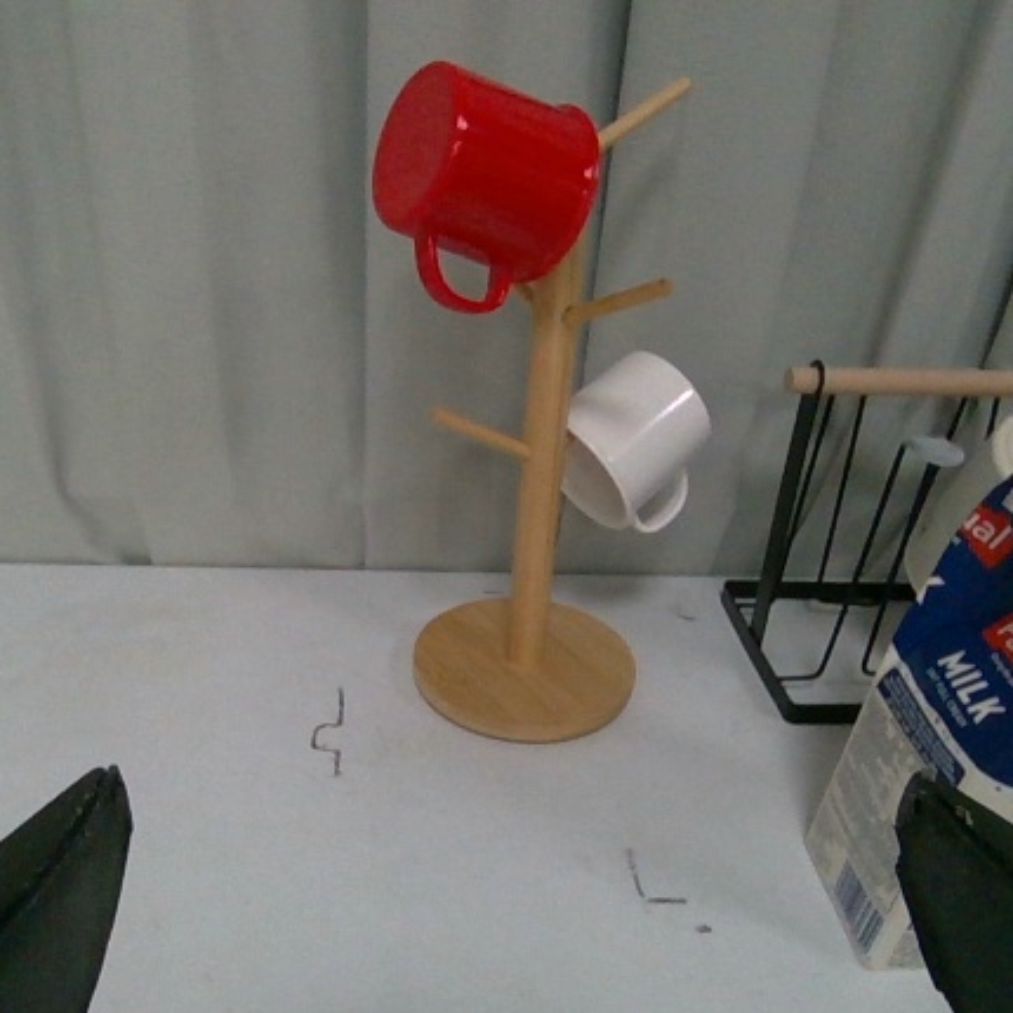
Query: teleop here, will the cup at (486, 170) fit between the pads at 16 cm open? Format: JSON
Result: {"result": true}
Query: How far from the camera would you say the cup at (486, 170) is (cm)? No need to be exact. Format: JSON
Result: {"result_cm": 35}
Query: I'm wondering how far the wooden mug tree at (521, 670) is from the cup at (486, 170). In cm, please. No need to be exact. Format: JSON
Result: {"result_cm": 27}
